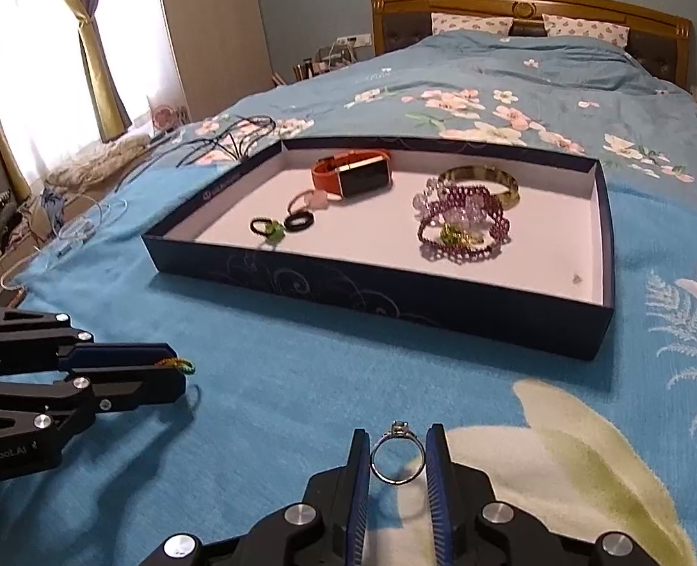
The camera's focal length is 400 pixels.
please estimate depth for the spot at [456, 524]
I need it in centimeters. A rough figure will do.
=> approximately 7 cm
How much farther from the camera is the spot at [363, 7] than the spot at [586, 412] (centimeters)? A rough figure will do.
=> approximately 198 cm
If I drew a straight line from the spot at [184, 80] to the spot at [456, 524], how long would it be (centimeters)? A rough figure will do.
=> approximately 274 cm
